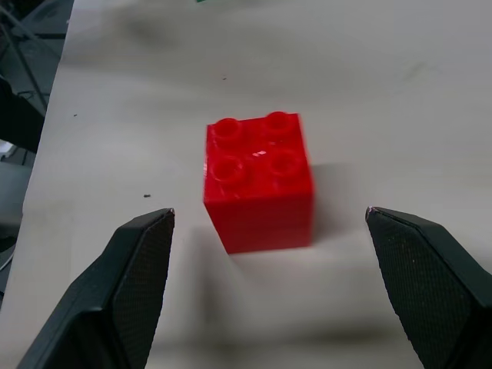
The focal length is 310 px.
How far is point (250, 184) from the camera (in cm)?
8.9
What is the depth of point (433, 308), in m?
0.068
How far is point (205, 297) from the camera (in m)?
0.105
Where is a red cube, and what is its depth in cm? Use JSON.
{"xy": [258, 188], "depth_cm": 8.8}
